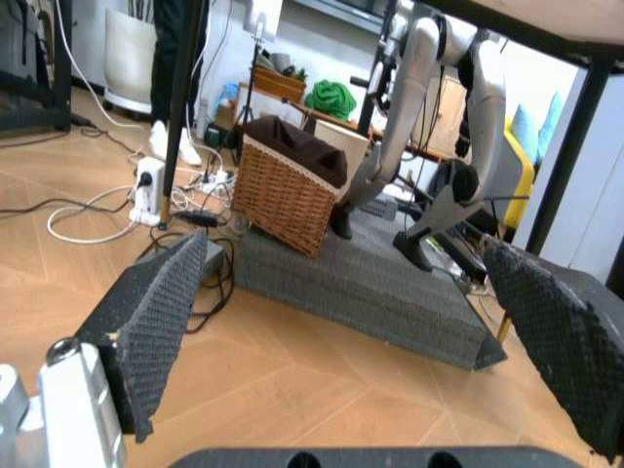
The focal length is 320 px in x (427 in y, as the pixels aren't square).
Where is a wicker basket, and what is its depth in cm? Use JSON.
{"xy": [283, 197], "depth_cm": 93.1}
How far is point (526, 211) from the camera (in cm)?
177.6
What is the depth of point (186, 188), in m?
1.432
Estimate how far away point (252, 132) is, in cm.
88.2
